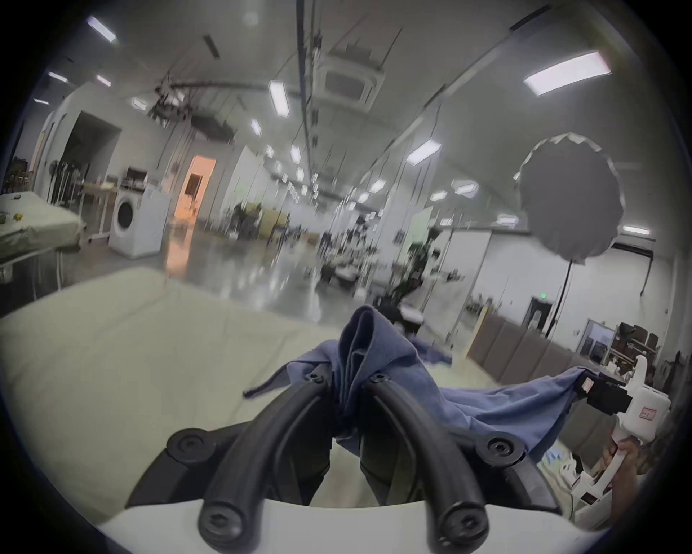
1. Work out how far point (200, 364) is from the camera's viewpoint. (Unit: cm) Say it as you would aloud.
forty-one centimetres
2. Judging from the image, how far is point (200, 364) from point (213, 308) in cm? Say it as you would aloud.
thirty-five centimetres
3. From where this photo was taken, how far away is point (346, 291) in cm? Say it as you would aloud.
four hundred ten centimetres
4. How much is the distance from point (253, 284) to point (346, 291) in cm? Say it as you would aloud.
one hundred ninety-four centimetres
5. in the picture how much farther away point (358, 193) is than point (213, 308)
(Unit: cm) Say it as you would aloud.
six hundred ninety-six centimetres
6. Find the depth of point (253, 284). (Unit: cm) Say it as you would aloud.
two hundred sixty-seven centimetres
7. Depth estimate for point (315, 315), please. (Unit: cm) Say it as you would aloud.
two hundred thirty-seven centimetres
